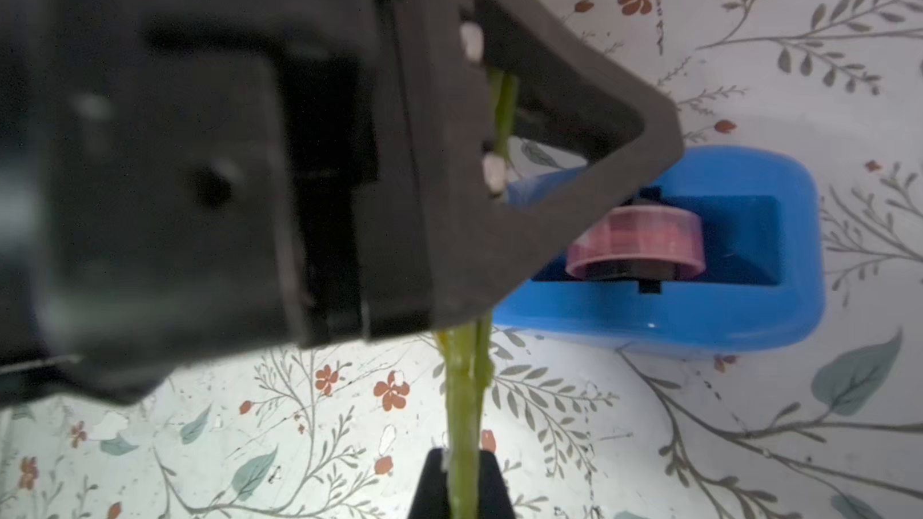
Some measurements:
The distance separating the small roll from the fingertips is 73 mm.
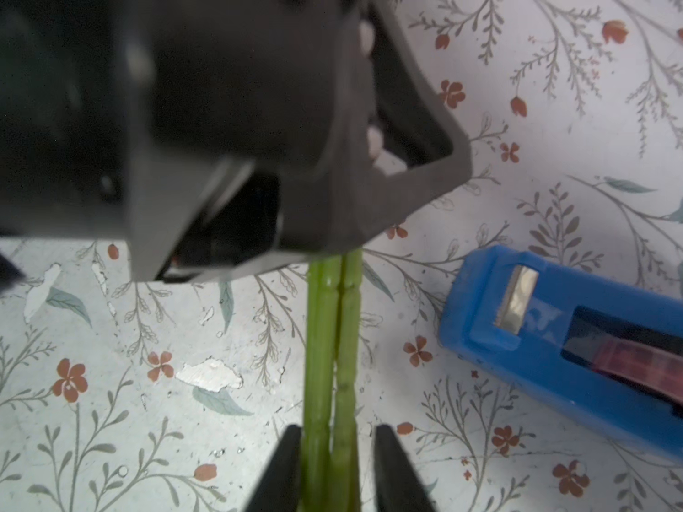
The distance separating the blue tape dispenser from the fingertips is 113 mm.
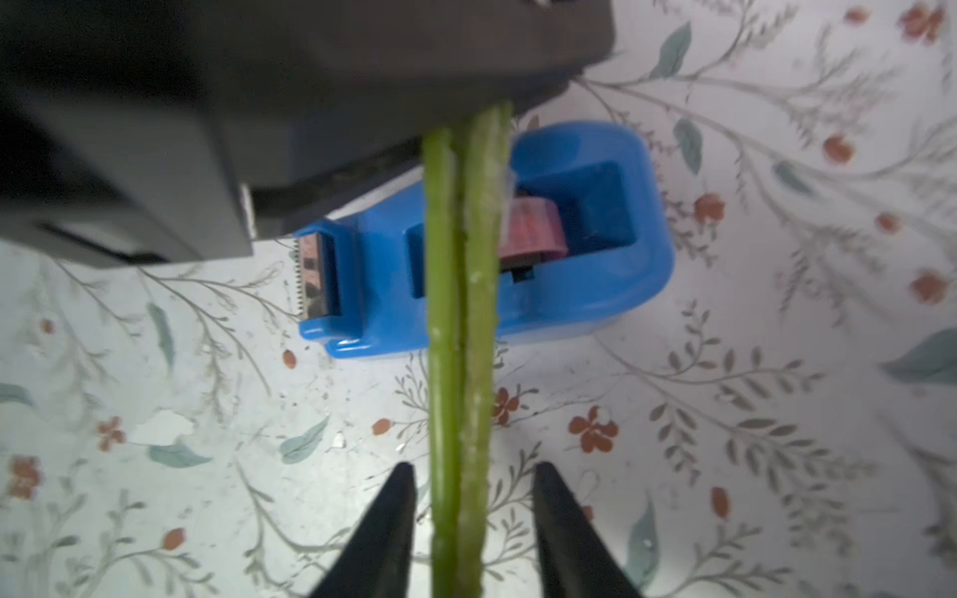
The distance separating the blue tape dispenser from the fingertips is 60 mm.
